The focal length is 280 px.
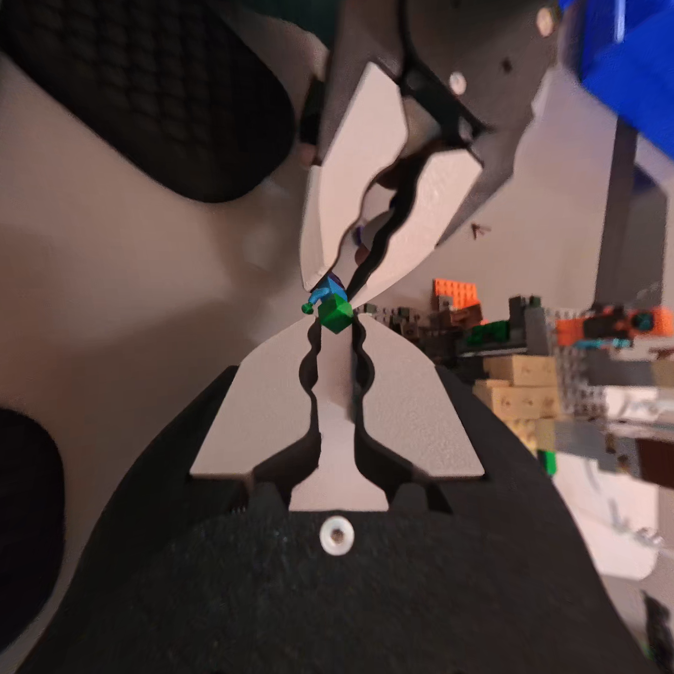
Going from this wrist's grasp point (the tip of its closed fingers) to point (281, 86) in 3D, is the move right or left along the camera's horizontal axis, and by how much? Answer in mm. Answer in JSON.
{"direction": "left", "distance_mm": 44}

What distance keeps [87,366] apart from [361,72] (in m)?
0.21

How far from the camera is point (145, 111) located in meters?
0.18

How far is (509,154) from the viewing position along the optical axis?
5.27 inches

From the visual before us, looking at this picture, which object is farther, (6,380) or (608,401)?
(608,401)

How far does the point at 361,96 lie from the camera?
0.360 ft

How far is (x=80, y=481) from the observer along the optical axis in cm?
16.0

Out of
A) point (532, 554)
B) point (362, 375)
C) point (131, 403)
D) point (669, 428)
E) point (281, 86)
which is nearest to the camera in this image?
point (532, 554)

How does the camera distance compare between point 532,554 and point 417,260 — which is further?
point 417,260

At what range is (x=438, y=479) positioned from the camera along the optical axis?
62mm

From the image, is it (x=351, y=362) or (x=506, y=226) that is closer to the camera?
(x=351, y=362)

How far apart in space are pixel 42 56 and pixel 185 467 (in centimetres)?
26.1

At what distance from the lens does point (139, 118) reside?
0.18 metres

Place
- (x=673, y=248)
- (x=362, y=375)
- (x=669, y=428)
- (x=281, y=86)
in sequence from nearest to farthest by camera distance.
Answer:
(x=362, y=375) < (x=669, y=428) < (x=281, y=86) < (x=673, y=248)

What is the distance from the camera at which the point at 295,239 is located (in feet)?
0.74

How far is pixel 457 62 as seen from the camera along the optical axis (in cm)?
11.1

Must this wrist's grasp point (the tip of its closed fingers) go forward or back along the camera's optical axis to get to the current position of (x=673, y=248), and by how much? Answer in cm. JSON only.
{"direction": "forward", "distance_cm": 28.1}

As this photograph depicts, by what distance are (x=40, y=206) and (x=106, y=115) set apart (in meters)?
0.07

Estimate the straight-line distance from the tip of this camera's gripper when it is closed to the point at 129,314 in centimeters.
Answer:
13.7

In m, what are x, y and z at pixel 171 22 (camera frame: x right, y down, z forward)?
(-0.113, -0.215, 0.193)

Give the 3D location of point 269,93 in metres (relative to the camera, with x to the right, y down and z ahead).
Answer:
(-0.051, -0.184, 0.214)

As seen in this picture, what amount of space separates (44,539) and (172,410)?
0.08 meters

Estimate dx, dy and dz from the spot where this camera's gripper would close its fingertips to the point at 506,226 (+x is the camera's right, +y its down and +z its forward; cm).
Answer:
(18.6, -11.2, 16.5)

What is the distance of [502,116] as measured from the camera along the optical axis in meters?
0.12

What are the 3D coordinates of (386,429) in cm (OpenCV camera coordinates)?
(1.3, 2.4, 7.3)

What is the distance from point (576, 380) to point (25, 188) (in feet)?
1.14

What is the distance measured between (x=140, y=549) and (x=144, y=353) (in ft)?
0.52
